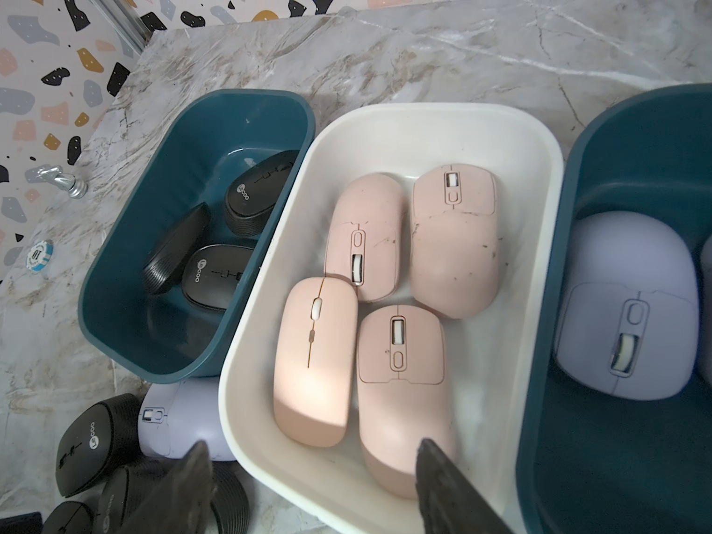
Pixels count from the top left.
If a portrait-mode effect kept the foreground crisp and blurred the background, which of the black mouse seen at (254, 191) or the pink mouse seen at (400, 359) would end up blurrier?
the black mouse
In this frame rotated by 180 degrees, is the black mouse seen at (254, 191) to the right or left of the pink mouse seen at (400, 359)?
right
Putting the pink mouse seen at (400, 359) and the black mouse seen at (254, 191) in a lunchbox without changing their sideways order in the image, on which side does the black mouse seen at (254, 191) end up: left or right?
left
